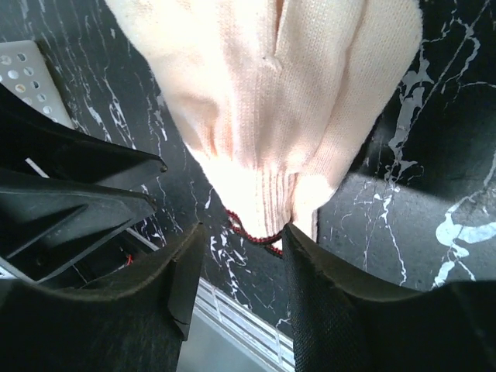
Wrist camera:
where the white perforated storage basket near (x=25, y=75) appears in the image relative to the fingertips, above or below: above
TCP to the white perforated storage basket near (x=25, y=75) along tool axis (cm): 23.4
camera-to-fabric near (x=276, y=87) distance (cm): 13.6
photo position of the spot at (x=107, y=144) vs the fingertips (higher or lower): higher
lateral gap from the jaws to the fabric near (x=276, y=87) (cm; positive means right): 1.5
